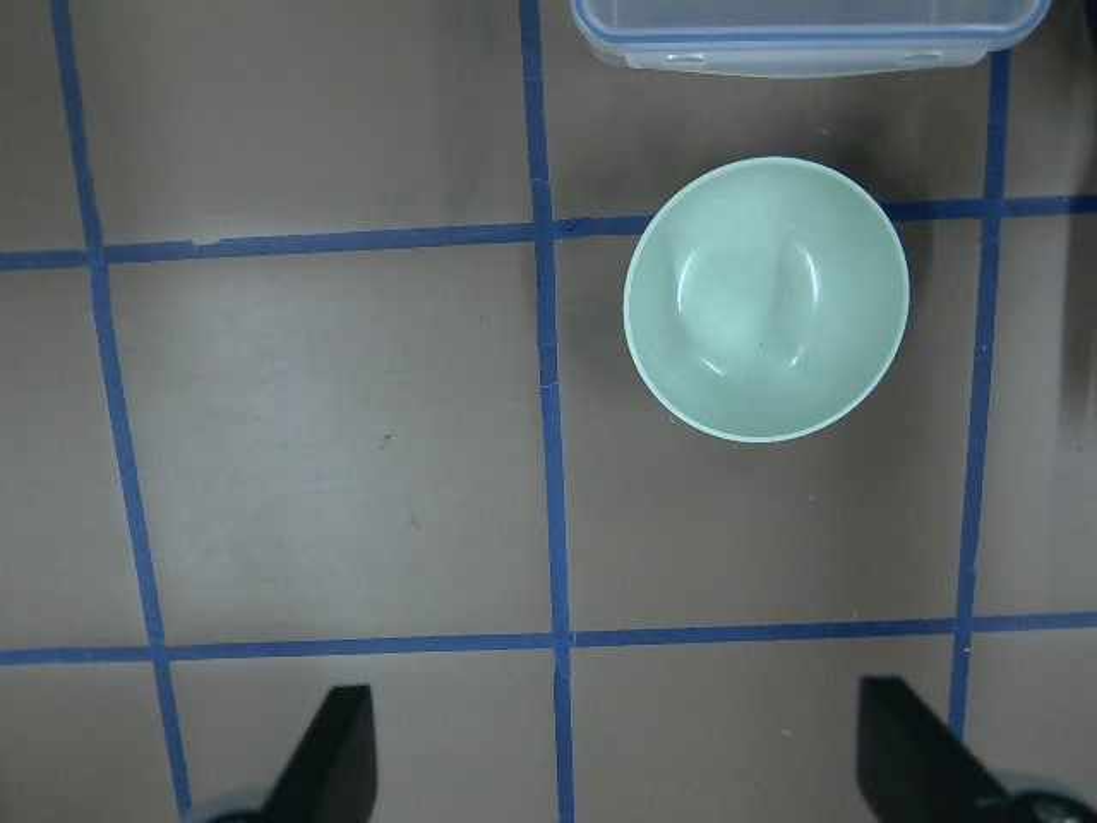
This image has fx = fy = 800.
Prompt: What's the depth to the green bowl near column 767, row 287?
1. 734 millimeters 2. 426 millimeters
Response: 2

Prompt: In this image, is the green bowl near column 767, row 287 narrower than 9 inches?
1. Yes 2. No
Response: 1

